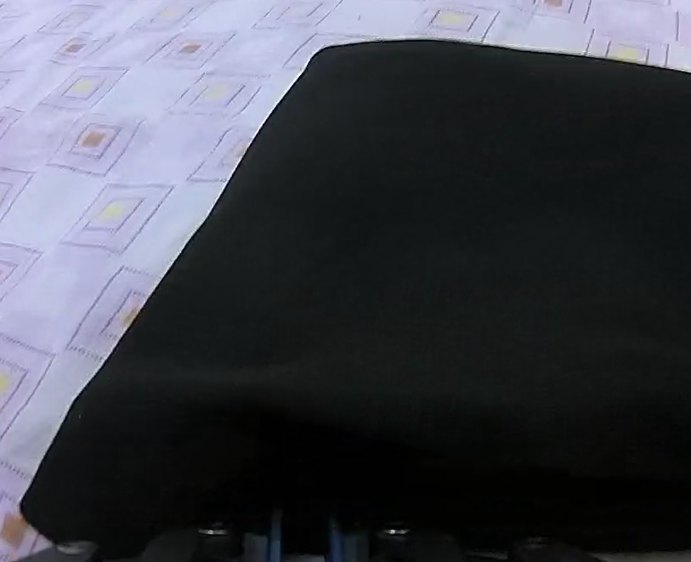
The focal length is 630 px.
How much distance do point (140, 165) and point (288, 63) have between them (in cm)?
7.9

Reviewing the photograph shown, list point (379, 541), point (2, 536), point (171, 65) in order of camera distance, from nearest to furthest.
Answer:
1. point (379, 541)
2. point (2, 536)
3. point (171, 65)

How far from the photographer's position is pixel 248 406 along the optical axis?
0.347 feet

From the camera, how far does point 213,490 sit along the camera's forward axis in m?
0.105

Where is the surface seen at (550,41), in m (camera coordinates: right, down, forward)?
(0.089, -0.105, 0.248)

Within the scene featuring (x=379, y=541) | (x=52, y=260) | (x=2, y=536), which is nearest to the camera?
(x=379, y=541)

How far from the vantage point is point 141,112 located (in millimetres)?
253

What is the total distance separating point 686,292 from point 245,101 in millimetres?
182

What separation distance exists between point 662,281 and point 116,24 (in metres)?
0.315

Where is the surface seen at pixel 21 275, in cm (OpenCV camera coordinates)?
(-11.5, -0.4, 20.3)

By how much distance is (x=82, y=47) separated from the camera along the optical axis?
0.311m

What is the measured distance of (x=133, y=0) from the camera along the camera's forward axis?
0.340m

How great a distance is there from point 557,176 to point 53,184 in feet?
0.618

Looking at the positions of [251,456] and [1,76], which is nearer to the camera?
[251,456]

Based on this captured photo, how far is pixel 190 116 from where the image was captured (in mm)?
246

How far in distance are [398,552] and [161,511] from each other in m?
0.044

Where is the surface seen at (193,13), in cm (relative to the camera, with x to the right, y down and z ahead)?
(-7.9, -14.6, 31.0)

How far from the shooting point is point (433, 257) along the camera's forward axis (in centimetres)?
14.2

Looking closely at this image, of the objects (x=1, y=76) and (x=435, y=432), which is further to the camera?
(x=1, y=76)

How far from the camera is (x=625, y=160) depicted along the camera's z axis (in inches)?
6.18

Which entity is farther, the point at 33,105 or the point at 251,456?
the point at 33,105

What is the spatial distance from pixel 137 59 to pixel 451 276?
0.734 ft

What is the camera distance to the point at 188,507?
104 mm
